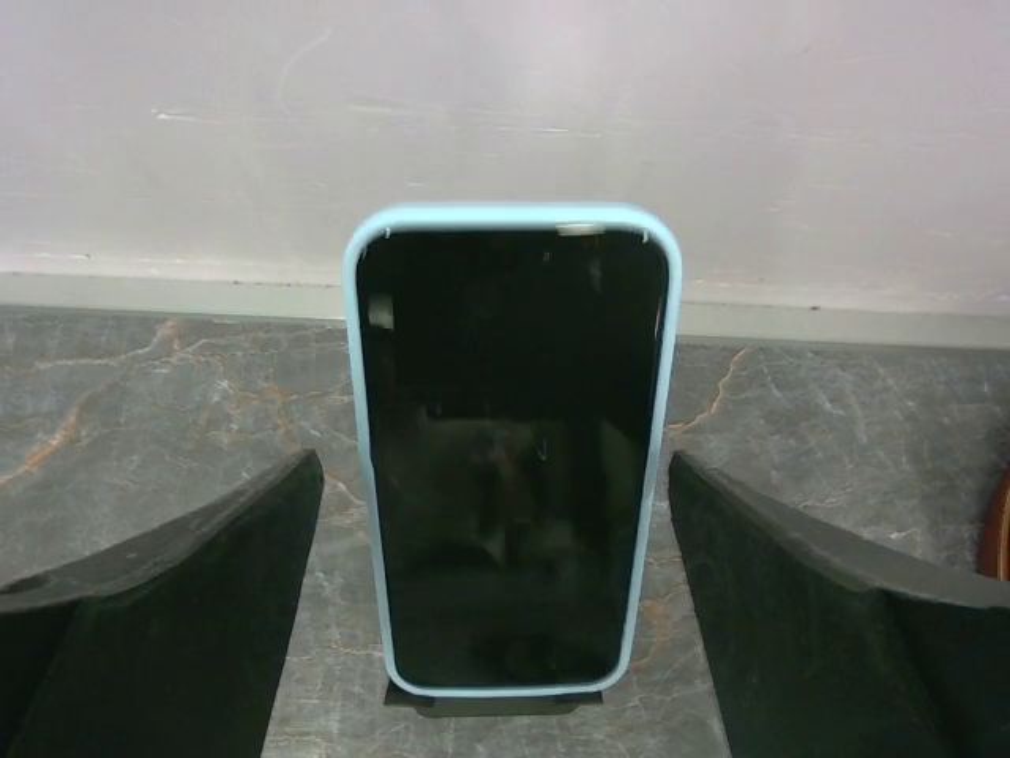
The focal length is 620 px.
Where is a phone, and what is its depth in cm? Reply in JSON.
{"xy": [513, 327], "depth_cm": 13.4}
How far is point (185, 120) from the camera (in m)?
0.257
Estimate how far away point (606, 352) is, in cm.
13.8
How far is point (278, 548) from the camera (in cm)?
12.1
